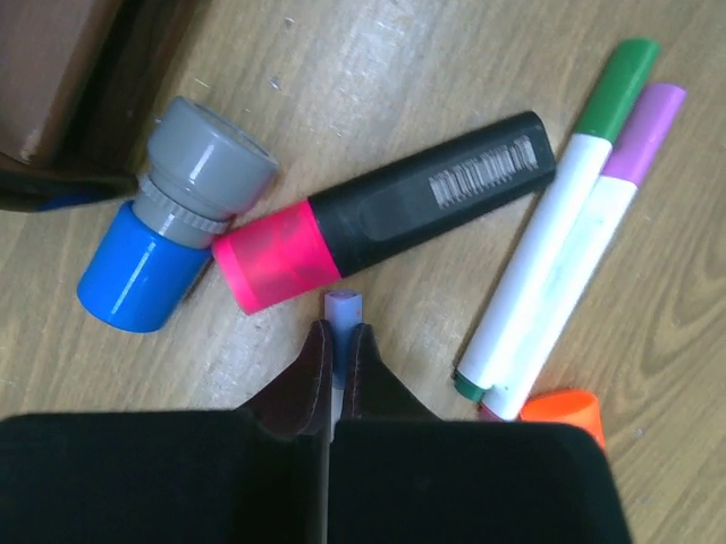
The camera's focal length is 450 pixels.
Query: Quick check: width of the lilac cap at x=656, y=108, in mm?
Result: about 12 mm
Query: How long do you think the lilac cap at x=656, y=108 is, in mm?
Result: about 30 mm
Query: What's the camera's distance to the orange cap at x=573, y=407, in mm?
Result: about 149 mm
